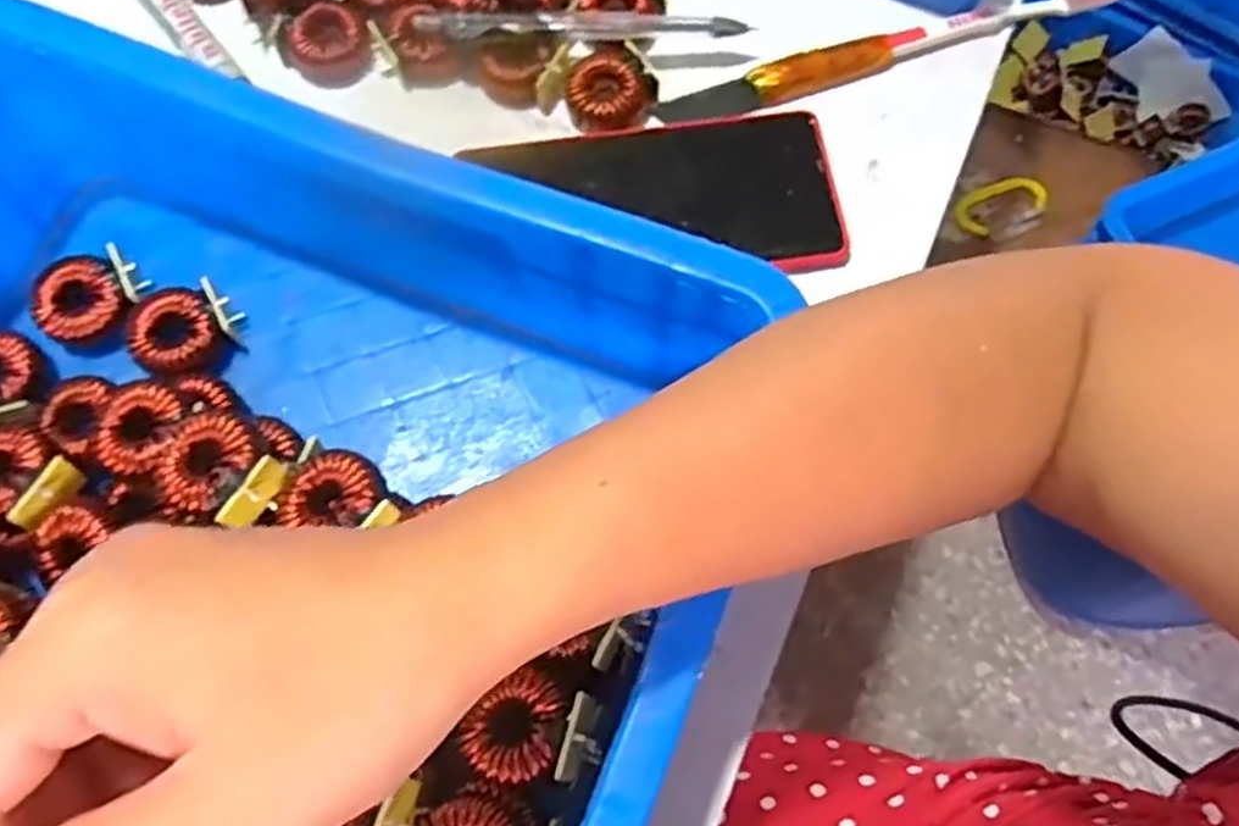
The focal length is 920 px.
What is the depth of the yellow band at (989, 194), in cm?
85.8
